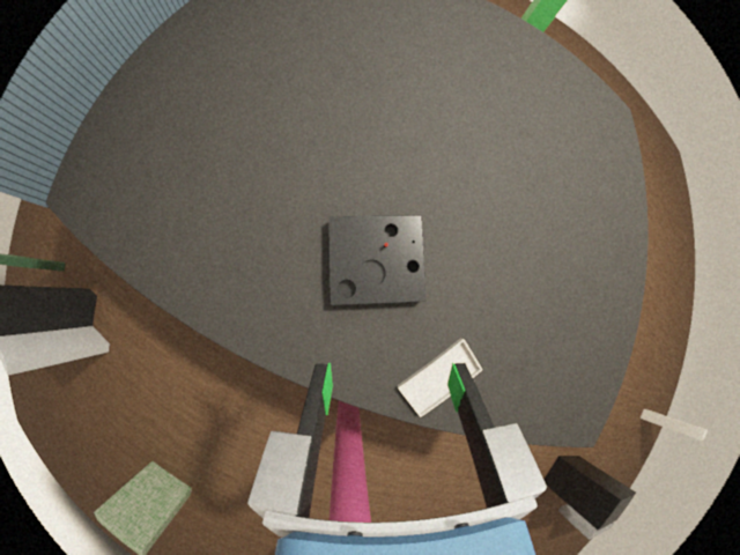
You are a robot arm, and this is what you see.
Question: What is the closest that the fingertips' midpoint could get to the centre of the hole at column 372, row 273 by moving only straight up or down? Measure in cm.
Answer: 7.2

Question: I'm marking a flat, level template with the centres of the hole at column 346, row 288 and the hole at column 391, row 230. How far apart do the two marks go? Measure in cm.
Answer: 9.2

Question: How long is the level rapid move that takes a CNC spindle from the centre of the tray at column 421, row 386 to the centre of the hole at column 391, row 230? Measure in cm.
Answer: 21.2

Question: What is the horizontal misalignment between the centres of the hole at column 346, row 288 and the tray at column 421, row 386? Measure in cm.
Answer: 18.0

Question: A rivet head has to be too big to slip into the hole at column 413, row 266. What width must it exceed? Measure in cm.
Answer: 1.7

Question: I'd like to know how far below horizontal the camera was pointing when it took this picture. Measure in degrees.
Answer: 85

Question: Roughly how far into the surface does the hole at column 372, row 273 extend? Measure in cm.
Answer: 0.5

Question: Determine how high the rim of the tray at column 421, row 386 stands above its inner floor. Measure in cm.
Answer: 0.8

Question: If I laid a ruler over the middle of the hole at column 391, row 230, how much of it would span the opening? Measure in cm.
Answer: 1.8

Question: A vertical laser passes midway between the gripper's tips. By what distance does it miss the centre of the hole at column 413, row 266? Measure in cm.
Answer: 9.7

